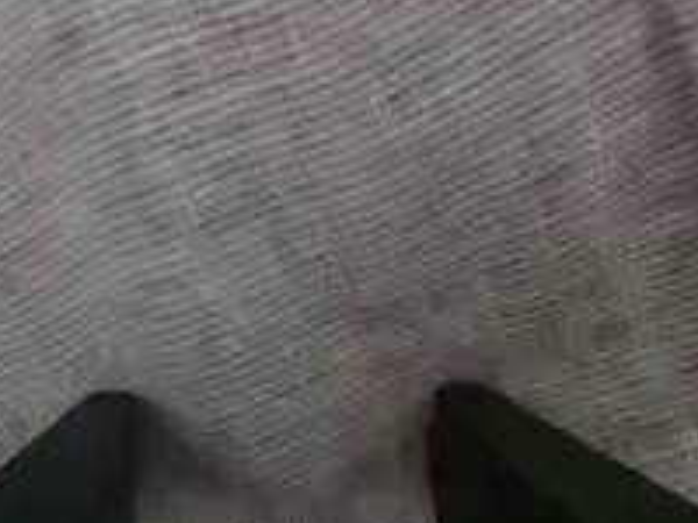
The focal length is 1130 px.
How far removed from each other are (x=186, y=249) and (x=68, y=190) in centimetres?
1.2

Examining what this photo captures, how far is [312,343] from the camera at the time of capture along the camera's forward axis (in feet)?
0.329

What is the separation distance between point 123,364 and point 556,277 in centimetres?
3.9

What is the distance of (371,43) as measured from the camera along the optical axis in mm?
97

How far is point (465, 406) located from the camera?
0.327 ft

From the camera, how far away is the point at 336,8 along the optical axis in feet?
0.316

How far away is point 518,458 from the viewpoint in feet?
0.293

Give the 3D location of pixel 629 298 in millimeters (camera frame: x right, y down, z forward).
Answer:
(23, 3, 101)

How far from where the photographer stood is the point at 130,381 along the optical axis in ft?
0.336

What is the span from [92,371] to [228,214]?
0.066ft

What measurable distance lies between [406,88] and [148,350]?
0.032 meters

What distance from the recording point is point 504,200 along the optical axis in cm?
9.9

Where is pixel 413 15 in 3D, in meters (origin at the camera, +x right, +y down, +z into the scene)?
(0.005, -0.021, 0.096)

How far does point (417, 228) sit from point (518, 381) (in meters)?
0.017

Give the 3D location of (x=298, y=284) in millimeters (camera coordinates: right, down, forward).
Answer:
(-5, 2, 99)

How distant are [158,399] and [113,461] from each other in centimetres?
1.8

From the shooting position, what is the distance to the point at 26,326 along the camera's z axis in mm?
103

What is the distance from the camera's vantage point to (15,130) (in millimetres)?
100
